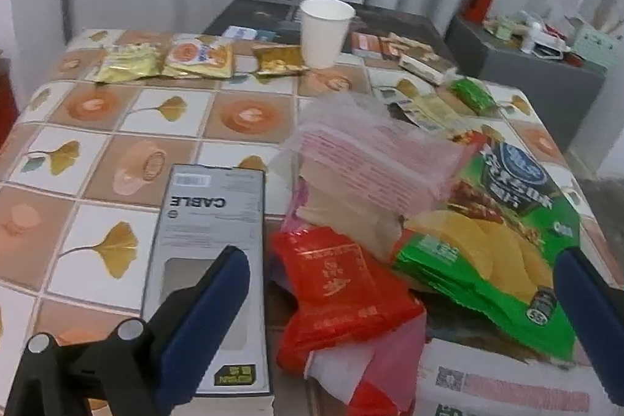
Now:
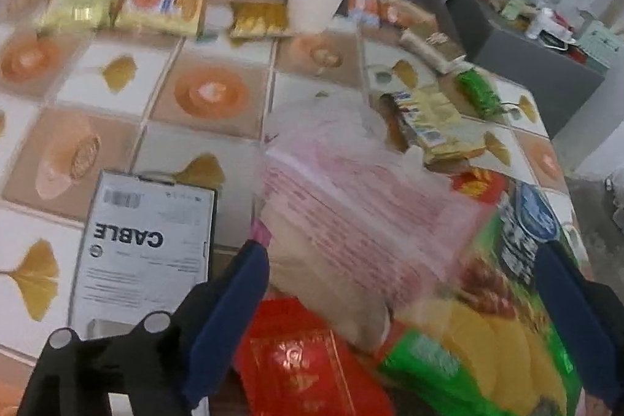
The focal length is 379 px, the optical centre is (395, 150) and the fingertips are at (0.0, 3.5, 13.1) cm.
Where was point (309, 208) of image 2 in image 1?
[333, 151]
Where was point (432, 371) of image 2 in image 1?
[436, 260]
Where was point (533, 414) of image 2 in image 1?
[534, 301]
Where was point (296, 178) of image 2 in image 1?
[321, 134]
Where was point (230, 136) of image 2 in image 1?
[270, 144]
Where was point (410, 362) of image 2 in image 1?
[419, 255]
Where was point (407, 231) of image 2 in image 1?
[406, 163]
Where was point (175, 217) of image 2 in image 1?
[234, 188]
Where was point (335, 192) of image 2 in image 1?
[350, 140]
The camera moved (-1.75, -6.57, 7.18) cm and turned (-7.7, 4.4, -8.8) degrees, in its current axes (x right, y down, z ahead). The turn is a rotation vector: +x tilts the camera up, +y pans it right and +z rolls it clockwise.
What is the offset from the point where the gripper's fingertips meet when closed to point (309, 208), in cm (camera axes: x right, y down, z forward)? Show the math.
Same point in image 1: (333, 151)
Lens distortion: small
Without the rotation = (333, 151) rotated by (7.7, -4.4, 8.8) degrees = (306, 87)
Shift in y = 87 - 208 = -121 px
Pixels from centre = 87 - 150 = -63 px
Depth = (focal length * move down - pixels from centre * move ahead) / shift = (379 * (-6.57) - (-63) * 7.18) / (-121) = (-2490.03 - (-452.34)) / (-121) = -2037.69 / (-121) = 16.8 cm
Right of the camera = (x - centre x) * depth / focal length = (309 - 395) * 16.8 / 379 = -3.8 cm
Down from the camera = (y - centre y) * depth / focal length = (208 - 150) * 16.8 / 379 = 2.6 cm
From the fingertips = (right, down, depth) - fingertips = (-3.8, 2.6, 16.8) - (0.0, 3.5, 13.1) = (-3.8, -0.9, 3.7) cm
Would closing now pinch that exact spot? no
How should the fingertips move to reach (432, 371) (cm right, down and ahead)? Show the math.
Same point in image 1: (436, 260)
Lens distortion: too large to triangulate
Depth ≈ 15.5 cm
Right of the camera ≈ 1.7 cm
Down from the camera ≈ 10.3 cm
From the fingertips = (right, down, depth) - fingertips = (1.7, 10.3, 15.5) - (0.0, 3.5, 13.1) = (1.7, 6.8, 2.4) cm
Would closing now pinch that exact spot? no
